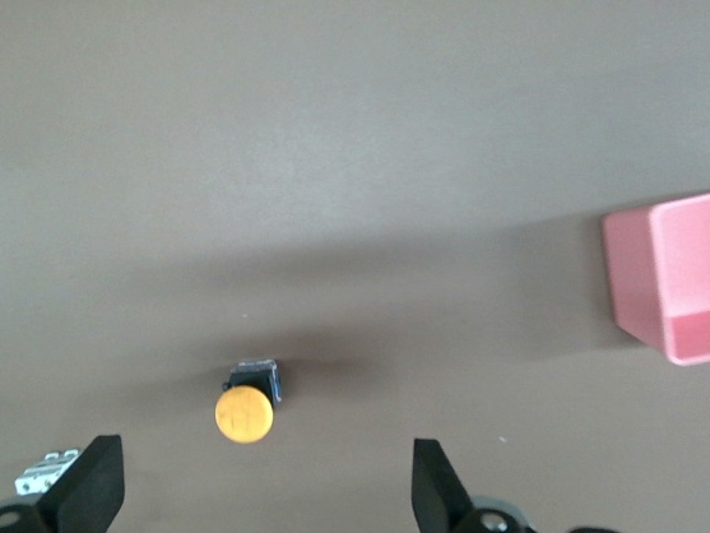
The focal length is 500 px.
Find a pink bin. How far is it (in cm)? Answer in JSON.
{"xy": [657, 245], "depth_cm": 32.1}
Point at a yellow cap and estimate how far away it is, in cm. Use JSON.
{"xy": [244, 413], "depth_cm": 33.1}
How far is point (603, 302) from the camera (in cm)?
39.5
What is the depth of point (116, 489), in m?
0.146
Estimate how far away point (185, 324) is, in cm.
40.5
